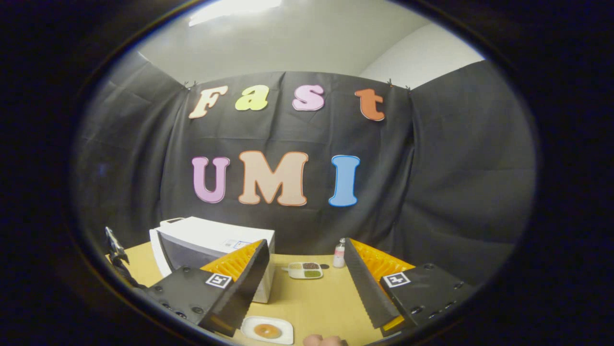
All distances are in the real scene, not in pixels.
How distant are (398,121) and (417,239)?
82.1 cm

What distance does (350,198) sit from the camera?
805 mm

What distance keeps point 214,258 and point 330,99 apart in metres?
1.023

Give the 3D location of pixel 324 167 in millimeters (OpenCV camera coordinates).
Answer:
(91, -52, 803)

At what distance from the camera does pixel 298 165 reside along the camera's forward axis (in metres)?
0.793

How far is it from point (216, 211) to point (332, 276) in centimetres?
74.7

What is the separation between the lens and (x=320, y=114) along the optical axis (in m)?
0.804

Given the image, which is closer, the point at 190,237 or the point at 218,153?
the point at 190,237

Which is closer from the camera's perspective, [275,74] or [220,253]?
[220,253]

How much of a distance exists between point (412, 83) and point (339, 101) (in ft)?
2.246

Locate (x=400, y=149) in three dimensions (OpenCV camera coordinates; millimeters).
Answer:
(561, -180, 784)

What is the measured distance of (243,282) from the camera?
68mm

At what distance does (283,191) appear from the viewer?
78.9cm

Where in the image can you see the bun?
(267, 330)

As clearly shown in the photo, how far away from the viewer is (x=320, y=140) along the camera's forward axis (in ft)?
2.633

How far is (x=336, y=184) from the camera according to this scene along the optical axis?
80.0 centimetres

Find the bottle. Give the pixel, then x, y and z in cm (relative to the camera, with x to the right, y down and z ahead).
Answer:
[339, 253], at (15.8, 43.3, 65.4)

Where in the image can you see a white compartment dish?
(305,270)

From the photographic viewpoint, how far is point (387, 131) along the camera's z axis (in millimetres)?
823

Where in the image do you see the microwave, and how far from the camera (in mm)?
[211,240], 396 mm

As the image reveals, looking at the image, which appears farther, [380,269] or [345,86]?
[345,86]
